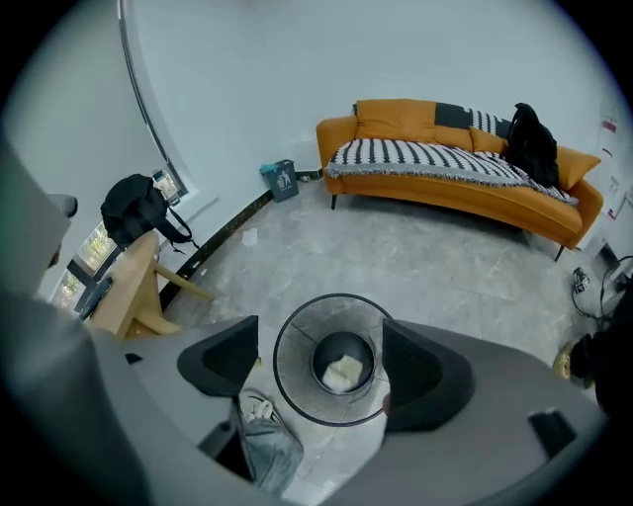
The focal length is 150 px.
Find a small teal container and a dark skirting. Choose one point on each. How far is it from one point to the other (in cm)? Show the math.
Small teal container: at (281, 180), depth ≈ 109.1 cm
Dark skirting: at (232, 222), depth ≈ 100.1 cm
Difference in the image plane ≈ 48.1 cm
Depth difference = 109.1 - 100.1 = 9.0 cm
Straight-line distance = √(difference in the image plane² + depth difference²) = √(48.1² + 9.0²) = 48.9 cm
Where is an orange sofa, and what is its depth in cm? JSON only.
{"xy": [396, 119], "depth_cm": 66.3}
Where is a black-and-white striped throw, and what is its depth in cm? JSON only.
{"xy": [424, 161], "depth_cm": 49.6}
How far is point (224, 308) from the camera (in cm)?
60.6
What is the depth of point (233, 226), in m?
1.015
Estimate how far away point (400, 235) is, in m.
0.715
